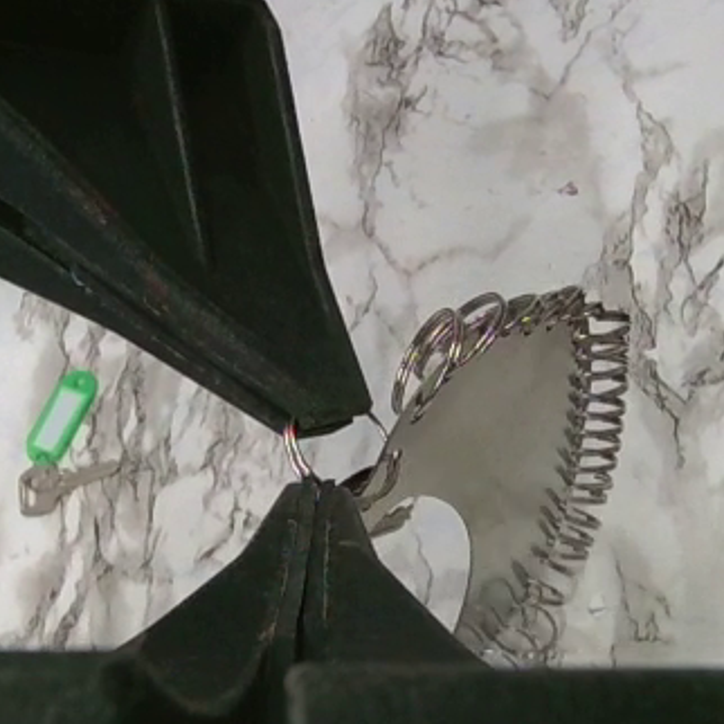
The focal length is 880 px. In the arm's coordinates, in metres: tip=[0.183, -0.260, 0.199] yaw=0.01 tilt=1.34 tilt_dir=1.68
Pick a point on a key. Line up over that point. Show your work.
Key: pixel (48, 484)
Spot straight below the gripper: (540, 666)
Gap right in the image: about -0.217 m
Gap up in the image: about 0.092 m
Image right, in the arm's axes = (cos(yaw), sin(yaw)) = (cos(0.01), sin(0.01)) = (1.000, 0.010)
Image up, in the arm's axes = (-sin(yaw), cos(yaw)) = (-0.010, 1.000)
Move = gap right * image right + gap up * image up = -0.217 * (1.000, 0.010) + 0.092 * (-0.010, 1.000) = (-0.218, 0.090) m
Goal = tip + move = (0.183, -0.260) + (-0.218, 0.090) = (-0.035, -0.170) m
Distance to move = sqrt((-0.218)^2 + 0.090^2) = 0.236 m
Already lined up (within 0.02 m)? 0.236 >= 0.02, so no
